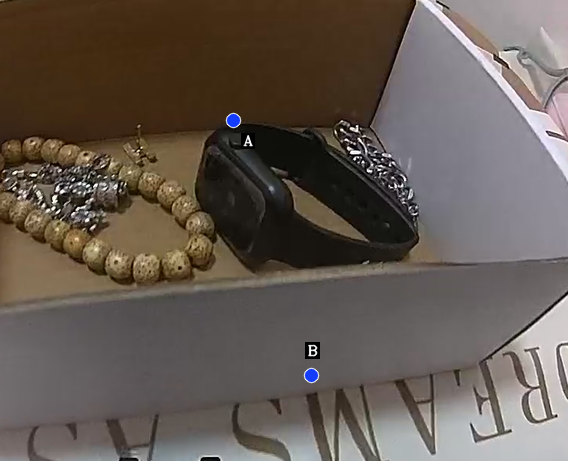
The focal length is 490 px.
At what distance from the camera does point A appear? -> 198 mm.
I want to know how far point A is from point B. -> 115 mm.
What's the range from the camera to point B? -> 124 mm.
